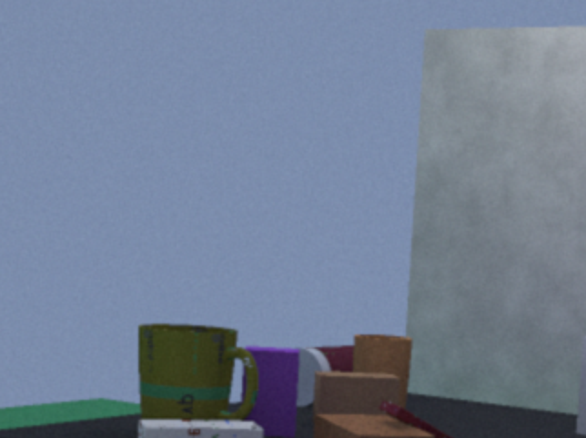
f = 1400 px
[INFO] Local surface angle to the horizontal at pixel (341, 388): 90°
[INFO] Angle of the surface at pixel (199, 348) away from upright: 3°
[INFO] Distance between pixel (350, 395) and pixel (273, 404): 10.6cm
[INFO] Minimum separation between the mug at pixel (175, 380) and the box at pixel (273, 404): 1.7cm
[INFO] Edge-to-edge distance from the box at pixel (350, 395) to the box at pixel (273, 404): 4.6cm
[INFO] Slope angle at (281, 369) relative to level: 90°
